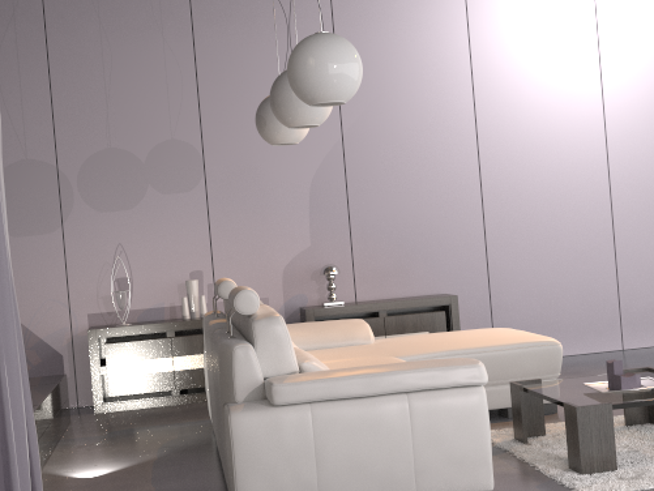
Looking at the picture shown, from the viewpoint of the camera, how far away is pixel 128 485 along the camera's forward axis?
5.19 meters

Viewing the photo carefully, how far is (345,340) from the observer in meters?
6.52

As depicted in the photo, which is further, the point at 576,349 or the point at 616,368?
the point at 576,349

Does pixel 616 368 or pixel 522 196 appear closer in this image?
pixel 616 368

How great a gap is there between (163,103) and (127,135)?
0.34 m

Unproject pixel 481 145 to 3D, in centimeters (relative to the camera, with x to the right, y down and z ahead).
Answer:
(114, -74, 848)

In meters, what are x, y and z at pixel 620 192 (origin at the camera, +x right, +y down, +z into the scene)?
(2.22, -0.40, 8.62)

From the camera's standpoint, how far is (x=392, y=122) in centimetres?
839

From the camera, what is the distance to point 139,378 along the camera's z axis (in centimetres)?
773

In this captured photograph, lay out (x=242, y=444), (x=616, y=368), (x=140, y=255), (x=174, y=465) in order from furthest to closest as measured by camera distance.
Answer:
1. (x=140, y=255)
2. (x=174, y=465)
3. (x=616, y=368)
4. (x=242, y=444)

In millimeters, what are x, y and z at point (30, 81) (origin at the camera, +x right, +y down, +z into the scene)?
(-2030, -1125, 8064)

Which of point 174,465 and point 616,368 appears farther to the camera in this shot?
point 174,465

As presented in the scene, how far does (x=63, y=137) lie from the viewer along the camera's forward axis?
8086mm

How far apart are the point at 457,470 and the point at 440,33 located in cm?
495

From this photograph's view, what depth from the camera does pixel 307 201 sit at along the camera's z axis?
27.2 feet

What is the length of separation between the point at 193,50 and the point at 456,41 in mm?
1904

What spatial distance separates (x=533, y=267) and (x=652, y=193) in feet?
3.57

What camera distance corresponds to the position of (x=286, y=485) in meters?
4.03

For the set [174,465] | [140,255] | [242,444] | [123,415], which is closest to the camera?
[242,444]

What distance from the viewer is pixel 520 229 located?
335 inches

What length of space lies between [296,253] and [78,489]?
3367 mm

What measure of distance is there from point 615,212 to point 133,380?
3.74 meters

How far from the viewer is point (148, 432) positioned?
21.9 feet
